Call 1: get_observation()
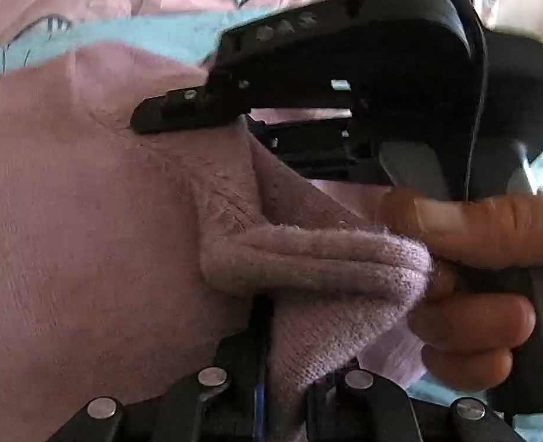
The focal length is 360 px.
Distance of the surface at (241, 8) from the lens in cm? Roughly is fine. 42
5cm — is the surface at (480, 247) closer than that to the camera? nope
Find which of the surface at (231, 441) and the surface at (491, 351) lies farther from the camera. surface at (491, 351)
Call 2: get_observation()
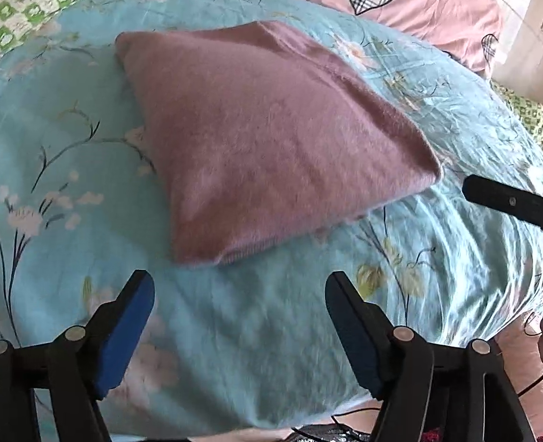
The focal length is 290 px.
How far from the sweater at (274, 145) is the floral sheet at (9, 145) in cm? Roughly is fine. 22
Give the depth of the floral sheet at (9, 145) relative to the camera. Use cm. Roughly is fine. 16
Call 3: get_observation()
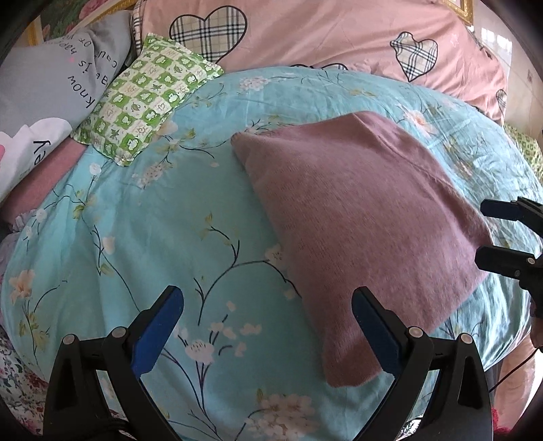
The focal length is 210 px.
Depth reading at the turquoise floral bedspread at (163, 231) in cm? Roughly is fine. 23
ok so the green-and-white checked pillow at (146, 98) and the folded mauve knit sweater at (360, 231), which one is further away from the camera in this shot green-and-white checked pillow
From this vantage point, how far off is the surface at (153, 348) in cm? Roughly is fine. 7
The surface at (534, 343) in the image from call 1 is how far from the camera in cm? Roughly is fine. 8
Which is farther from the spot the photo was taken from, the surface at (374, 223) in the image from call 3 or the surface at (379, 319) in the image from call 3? surface at (374, 223) in the image from call 3
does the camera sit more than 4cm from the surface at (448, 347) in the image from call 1 yep
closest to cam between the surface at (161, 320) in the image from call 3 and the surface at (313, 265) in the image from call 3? surface at (161, 320) in the image from call 3
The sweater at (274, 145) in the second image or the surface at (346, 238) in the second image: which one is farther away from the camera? surface at (346, 238) in the second image
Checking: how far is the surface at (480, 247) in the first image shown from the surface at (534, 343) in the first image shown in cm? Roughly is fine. 4
